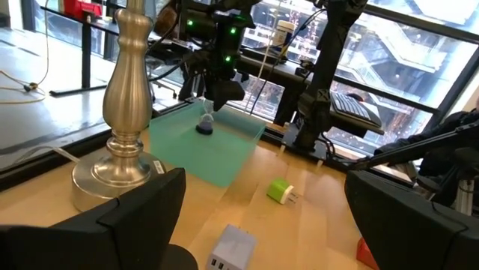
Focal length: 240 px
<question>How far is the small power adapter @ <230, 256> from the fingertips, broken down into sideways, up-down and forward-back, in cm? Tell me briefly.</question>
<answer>I'd say 2.4 centimeters left, 17.5 centimeters down and 12.5 centimeters forward.</answer>
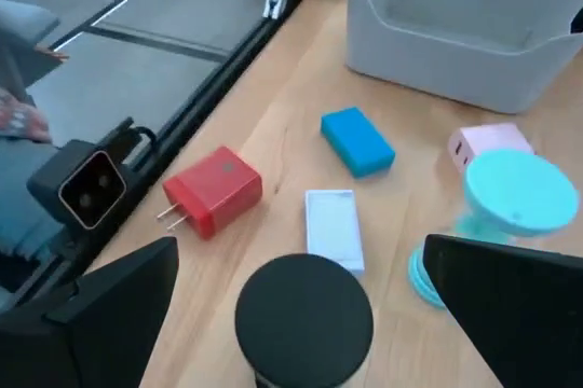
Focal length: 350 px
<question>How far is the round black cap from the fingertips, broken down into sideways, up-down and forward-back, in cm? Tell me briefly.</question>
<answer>I'd say 0.0 centimeters left, 2.2 centimeters down and 0.2 centimeters back.</answer>
